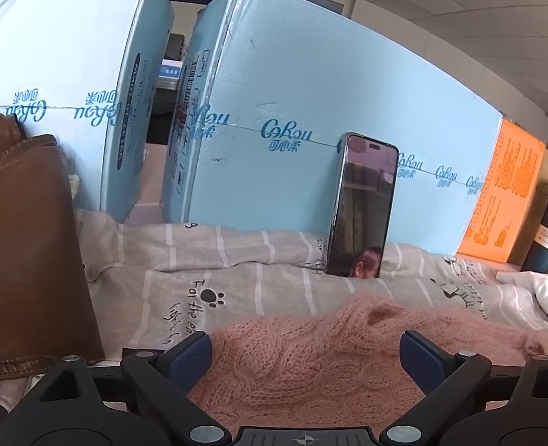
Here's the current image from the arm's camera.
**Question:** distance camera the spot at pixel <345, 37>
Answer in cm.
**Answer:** 29.8 centimetres.

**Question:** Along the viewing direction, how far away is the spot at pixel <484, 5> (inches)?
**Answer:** It's roughly 92.0 inches from the lens.

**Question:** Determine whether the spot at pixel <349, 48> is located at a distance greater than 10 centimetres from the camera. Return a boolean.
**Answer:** true

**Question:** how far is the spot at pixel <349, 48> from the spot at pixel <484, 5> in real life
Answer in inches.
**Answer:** About 136.6 inches, straight-line.

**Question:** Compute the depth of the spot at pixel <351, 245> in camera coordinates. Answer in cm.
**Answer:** Looks like 34.7 centimetres.

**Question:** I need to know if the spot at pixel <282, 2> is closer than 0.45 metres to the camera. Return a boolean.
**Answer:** true

